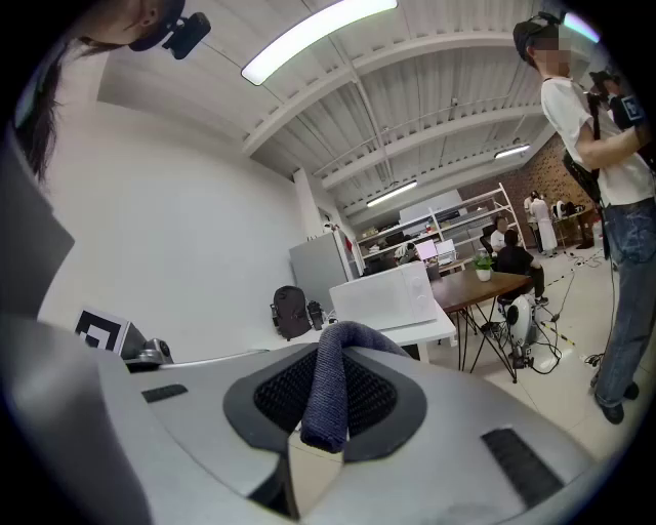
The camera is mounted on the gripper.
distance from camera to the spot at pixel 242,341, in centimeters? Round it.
93 centimeters
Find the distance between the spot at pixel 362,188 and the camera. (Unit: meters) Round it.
3.44 meters
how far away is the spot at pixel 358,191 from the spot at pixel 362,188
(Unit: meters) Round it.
0.13 meters
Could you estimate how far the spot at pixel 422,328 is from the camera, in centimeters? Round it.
53 centimeters
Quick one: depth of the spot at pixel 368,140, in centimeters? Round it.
200 centimeters
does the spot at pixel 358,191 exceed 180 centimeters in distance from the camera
yes
